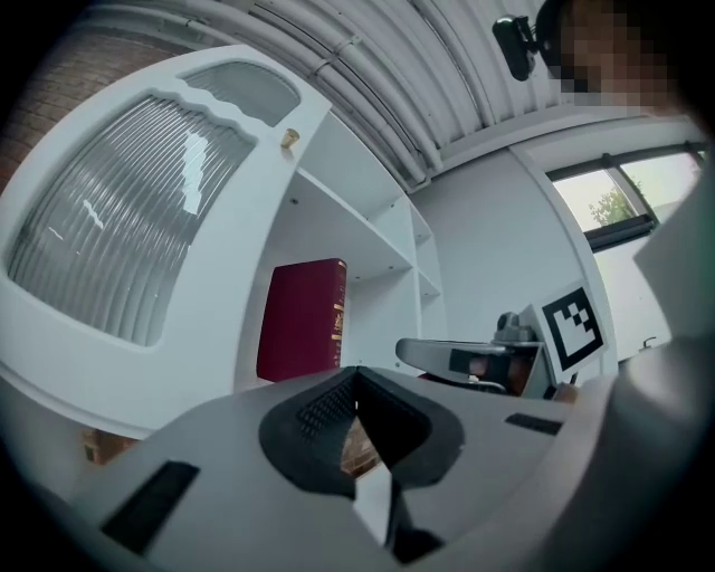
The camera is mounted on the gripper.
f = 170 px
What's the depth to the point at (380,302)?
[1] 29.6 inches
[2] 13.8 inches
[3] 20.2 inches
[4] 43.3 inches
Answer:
3
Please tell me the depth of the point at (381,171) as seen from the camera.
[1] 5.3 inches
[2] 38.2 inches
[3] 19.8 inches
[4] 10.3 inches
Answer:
3
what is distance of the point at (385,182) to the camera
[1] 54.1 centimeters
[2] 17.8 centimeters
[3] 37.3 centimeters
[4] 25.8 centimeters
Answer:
1
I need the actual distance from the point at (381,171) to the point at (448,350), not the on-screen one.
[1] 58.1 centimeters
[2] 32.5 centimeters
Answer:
1
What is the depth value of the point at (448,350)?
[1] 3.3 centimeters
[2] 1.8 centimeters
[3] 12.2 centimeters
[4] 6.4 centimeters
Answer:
3
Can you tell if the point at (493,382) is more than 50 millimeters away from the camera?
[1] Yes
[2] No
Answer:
1
